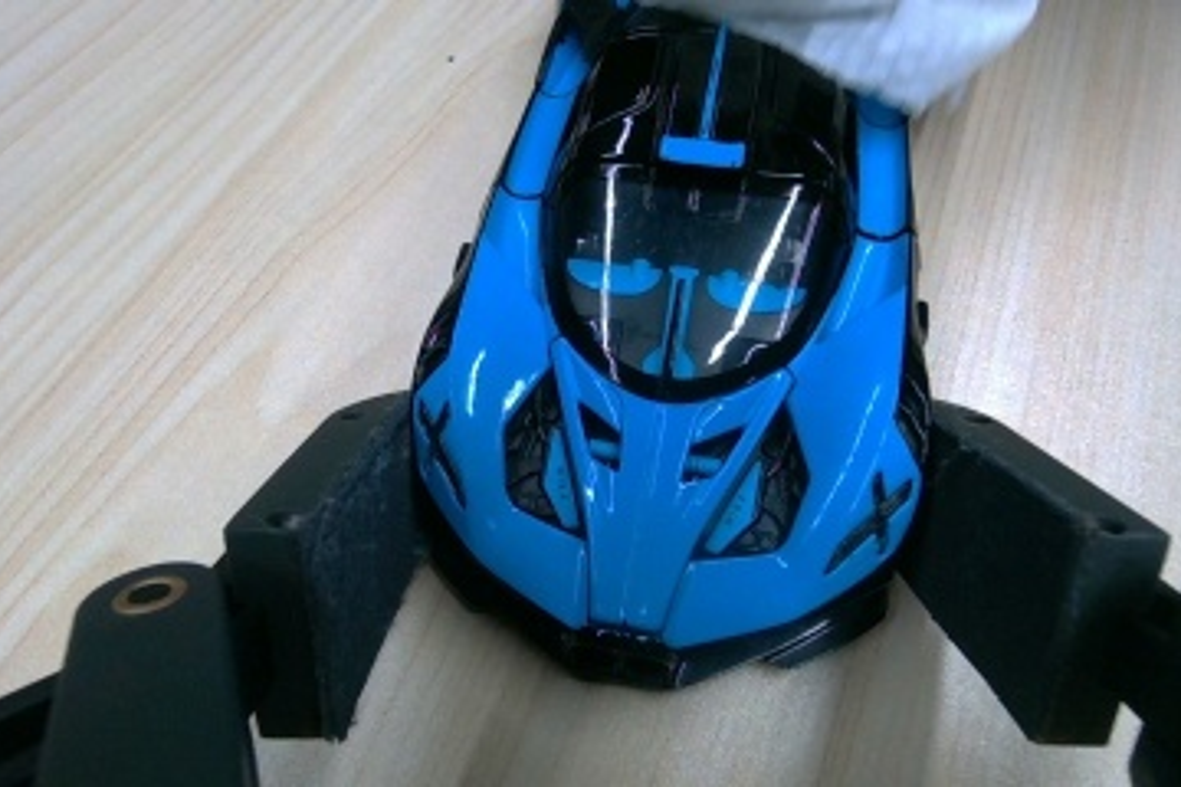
Edge to edge, the blue toy car spans 60 mm.
A ruler laid along the blue toy car would read about 85 mm.
Judging by eye, the blue toy car is 83 mm from the camera.
